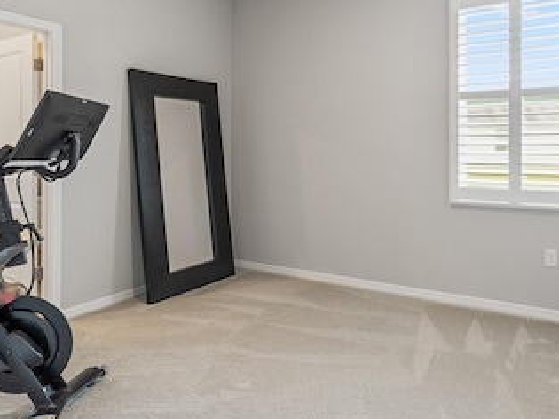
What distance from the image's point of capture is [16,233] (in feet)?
7.81

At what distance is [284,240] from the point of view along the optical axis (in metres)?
4.59

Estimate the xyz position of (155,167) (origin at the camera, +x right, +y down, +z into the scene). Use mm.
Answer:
(-987, -375, 4075)

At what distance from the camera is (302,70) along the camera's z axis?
13.9 feet

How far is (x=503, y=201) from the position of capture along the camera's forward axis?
10.5ft

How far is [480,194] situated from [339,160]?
1.28 meters

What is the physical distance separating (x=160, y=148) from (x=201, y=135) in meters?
0.46

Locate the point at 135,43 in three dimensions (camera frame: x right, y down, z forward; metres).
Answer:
(-1.13, -1.37, 3.88)

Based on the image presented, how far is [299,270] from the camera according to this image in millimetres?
4515

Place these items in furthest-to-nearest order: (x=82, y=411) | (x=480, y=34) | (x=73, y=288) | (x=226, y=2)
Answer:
1. (x=226, y=2)
2. (x=73, y=288)
3. (x=480, y=34)
4. (x=82, y=411)

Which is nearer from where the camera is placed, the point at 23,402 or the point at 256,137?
the point at 23,402

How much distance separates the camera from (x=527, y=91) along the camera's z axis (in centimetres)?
299

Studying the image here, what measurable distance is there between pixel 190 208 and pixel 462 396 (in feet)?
9.44

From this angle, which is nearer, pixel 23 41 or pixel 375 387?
pixel 375 387

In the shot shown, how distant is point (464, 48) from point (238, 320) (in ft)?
8.54

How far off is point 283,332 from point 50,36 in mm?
2574

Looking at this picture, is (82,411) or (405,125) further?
(405,125)

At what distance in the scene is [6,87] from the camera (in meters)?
3.90

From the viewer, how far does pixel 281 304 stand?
379 centimetres

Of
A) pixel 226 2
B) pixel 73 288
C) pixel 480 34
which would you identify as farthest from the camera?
pixel 226 2

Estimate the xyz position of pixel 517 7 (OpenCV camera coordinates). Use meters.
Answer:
(1.70, -1.44, 2.96)

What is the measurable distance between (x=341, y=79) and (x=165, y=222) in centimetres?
194

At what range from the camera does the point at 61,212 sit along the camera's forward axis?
3.61m
